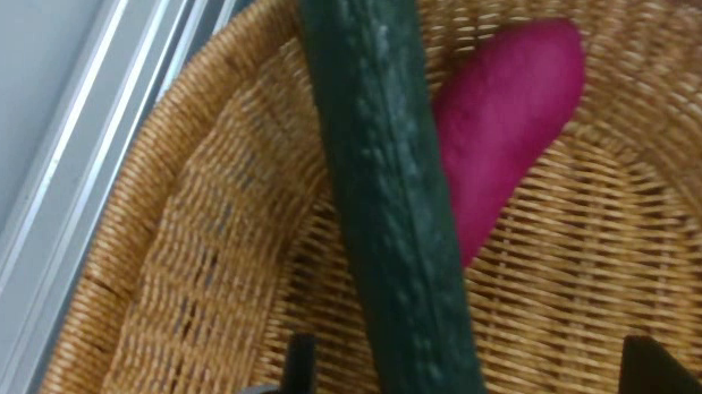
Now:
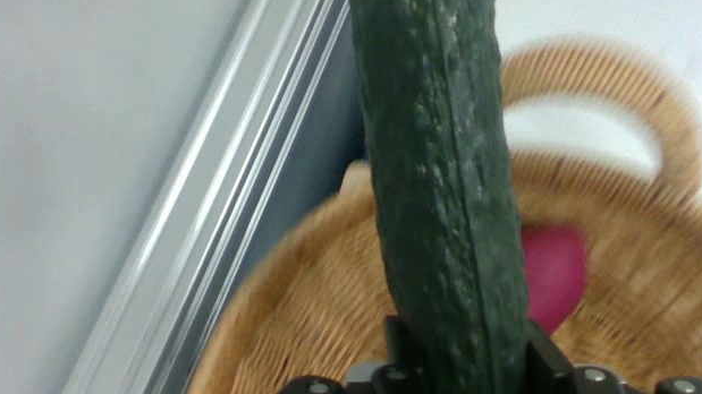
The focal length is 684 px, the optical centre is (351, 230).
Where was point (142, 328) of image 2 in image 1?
[64, 218]
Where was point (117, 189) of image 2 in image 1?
[20, 54]
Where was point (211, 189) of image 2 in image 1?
[136, 56]
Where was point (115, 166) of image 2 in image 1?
[15, 25]
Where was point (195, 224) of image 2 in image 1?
[120, 97]
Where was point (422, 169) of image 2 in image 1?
moved
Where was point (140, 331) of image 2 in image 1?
[61, 221]
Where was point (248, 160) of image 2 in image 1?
[178, 20]
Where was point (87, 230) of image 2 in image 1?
out of view
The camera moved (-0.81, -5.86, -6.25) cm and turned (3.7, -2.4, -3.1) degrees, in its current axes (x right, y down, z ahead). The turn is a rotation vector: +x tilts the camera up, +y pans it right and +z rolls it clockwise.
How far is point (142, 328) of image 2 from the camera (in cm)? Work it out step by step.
Same point in image 1: (64, 218)
Lens distortion: small
Corrected for the turn = (64, 218) rotated by (-3.7, 2.4, 3.1) degrees = (97, 248)
Parallax in y = 248 - 328 = -80 px
Pixels from centre = 248 - 230 = 18 px
Depth = (focal length * move down - pixels from centre * move ahead) / parallax = (684 * (-5.86) - 18 * (-6.25)) / (-80) = (-4008.24 - (-112.5)) / (-80) = -3895.74 / (-80) = 48.7 cm
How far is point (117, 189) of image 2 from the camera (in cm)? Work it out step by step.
Same point in image 1: (20, 54)
Lens distortion: small
Corrected for the turn = (20, 54) rotated by (-3.7, 2.4, 3.1) degrees = (68, 87)
Parallax in y = 87 - 189 = -102 px
Pixels from centre = 87 - 230 = -143 px
Depth = (focal length * move down - pixels from centre * move ahead) / parallax = (684 * (-5.86) - (-143) * (-6.25)) / (-102) = (-4008.24 - 893.75) / (-102) = -4901.99 / (-102) = 48.1 cm
